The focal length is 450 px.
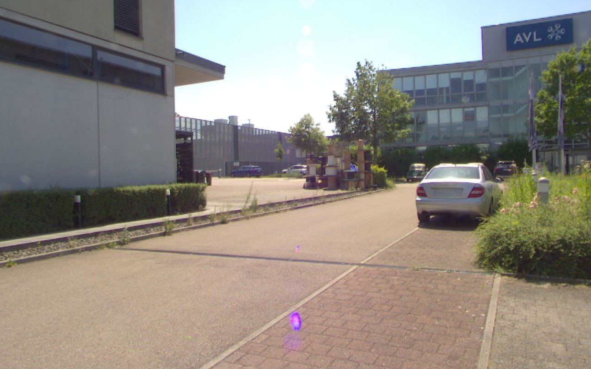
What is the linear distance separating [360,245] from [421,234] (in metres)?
1.84

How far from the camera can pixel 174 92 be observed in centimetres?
1488

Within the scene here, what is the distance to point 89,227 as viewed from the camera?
10.2 m

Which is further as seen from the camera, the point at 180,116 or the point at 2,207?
the point at 180,116

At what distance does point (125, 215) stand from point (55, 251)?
3.43m

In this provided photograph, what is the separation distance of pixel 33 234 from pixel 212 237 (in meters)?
3.59

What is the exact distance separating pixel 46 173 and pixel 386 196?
15.9 metres

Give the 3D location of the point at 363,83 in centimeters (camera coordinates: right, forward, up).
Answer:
(622, 4074, 891)

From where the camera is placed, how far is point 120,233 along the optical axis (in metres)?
9.95

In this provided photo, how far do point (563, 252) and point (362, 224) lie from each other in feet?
20.2

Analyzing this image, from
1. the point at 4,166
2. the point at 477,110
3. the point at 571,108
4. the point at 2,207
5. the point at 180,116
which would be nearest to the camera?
the point at 2,207

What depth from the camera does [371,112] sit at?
38.3m

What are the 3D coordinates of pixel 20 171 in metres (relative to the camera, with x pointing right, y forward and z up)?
(-6.29, 10.32, 0.30)

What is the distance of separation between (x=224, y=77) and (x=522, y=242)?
1392 centimetres

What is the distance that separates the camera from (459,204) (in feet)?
33.6

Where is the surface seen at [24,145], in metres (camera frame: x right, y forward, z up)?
(-6.25, 10.38, 0.88)

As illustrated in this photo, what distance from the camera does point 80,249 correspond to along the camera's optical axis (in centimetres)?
854

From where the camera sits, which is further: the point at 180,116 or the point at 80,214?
the point at 180,116

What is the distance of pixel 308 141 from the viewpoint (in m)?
48.6

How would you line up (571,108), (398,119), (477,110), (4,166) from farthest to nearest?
(477,110) → (398,119) → (571,108) → (4,166)

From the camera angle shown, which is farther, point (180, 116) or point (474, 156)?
point (474, 156)

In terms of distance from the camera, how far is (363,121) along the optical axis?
3819cm

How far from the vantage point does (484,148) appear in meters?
45.1
